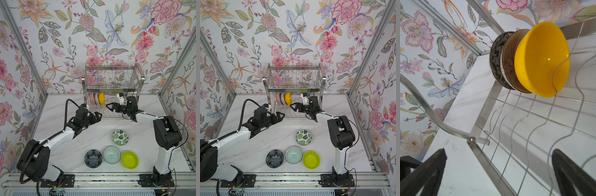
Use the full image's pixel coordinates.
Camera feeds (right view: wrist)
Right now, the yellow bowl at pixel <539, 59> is 166 millimeters from the gripper tips.
